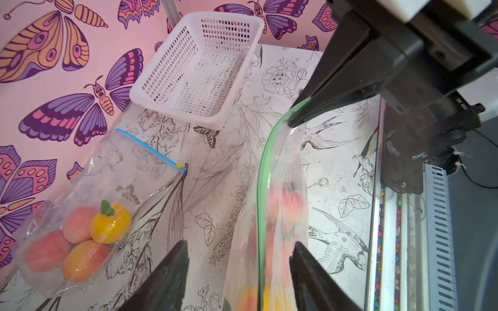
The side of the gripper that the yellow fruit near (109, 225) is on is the left.
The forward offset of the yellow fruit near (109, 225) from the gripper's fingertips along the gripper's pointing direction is 188 millimeters.
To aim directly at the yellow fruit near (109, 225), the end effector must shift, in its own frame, down.
